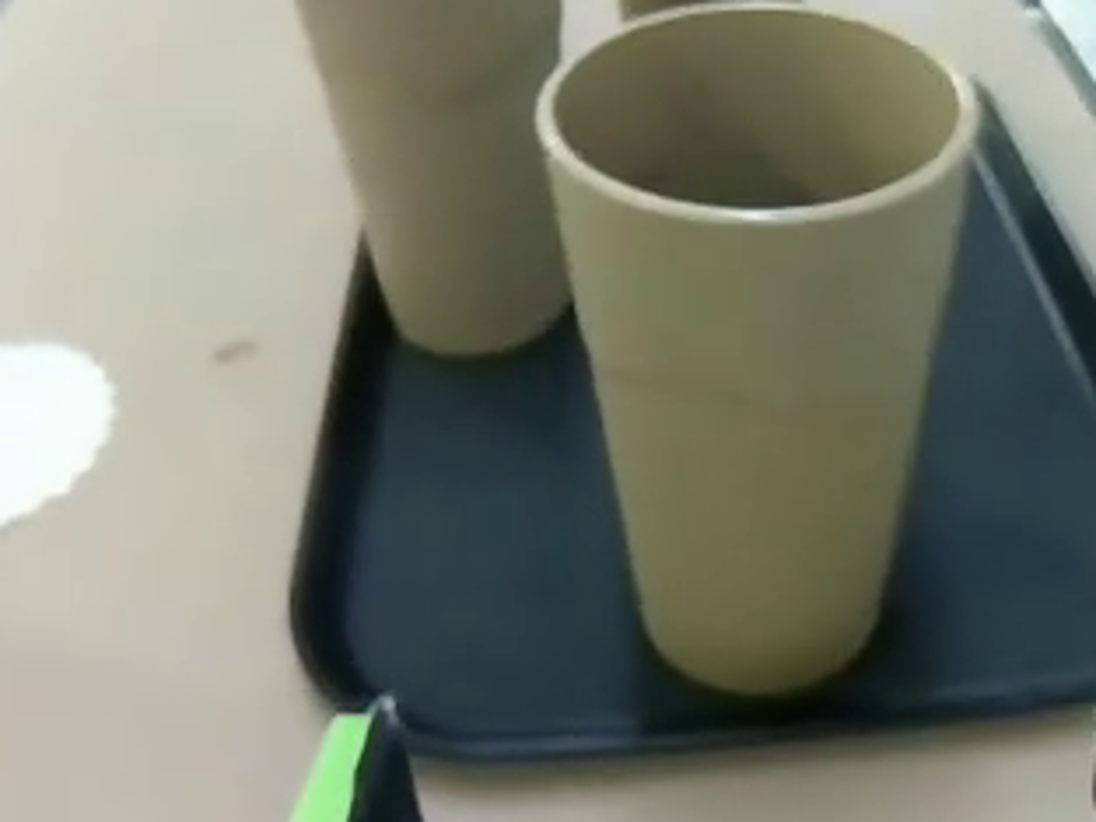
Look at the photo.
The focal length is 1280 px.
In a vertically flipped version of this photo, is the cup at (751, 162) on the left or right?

Right

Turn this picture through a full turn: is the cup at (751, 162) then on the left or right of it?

Right

